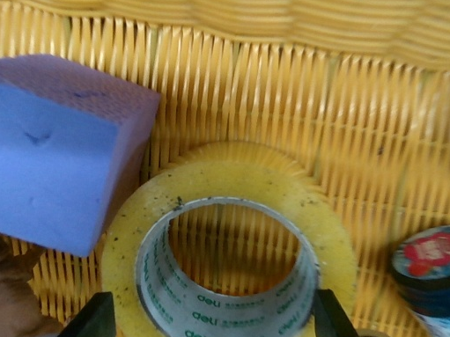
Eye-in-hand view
Is the tape to the left or right of the yellow basket @ [368, 69] in the image?
left
To bring the yellow basket @ [368, 69] over to the tape, does the robot need to move it down or up in the image?
down
